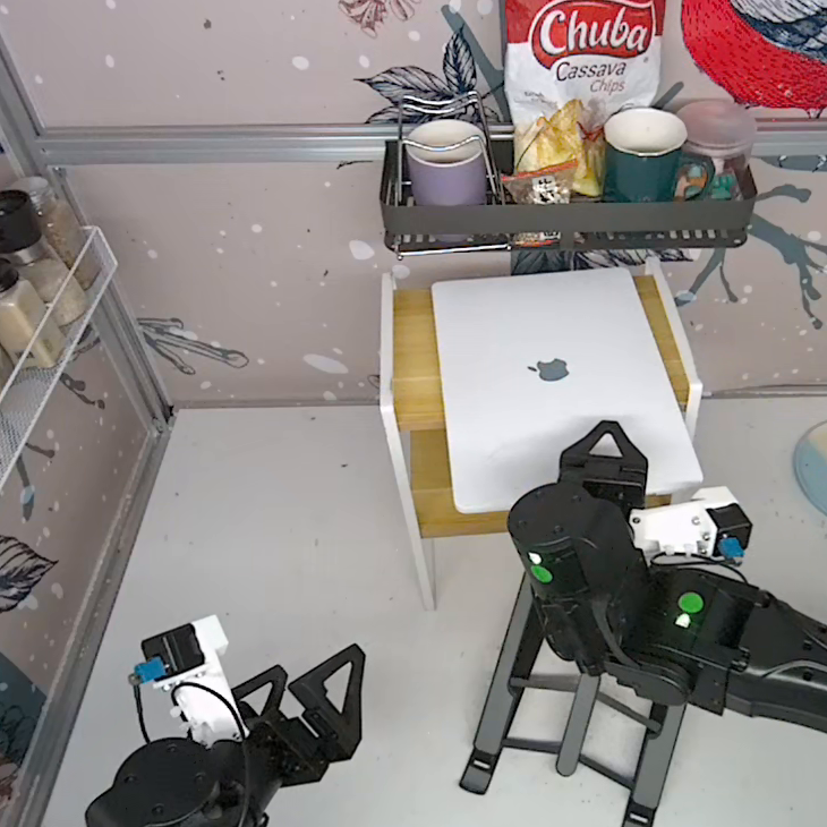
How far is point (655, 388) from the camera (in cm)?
78.3
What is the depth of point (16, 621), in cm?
93.9
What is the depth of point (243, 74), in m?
0.917
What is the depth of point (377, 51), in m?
0.908
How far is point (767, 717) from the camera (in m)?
0.503
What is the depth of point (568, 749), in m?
0.861
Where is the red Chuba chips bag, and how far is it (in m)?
(590, 28), 0.796 m
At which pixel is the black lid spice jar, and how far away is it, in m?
(9, 222), 0.791 m
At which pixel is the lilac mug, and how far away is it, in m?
(445, 156), 0.822 m
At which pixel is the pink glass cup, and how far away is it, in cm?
(723, 130), 86.1 cm
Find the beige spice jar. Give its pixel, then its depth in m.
(10, 308), 0.771 m
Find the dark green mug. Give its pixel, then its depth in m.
(644, 152), 0.810 m
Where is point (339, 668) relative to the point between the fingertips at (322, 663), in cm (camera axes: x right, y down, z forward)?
2.6, -0.9, -5.6
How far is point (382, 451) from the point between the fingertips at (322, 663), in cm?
20.2
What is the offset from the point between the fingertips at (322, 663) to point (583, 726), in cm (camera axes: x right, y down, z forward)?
23.3, 11.0, 18.6
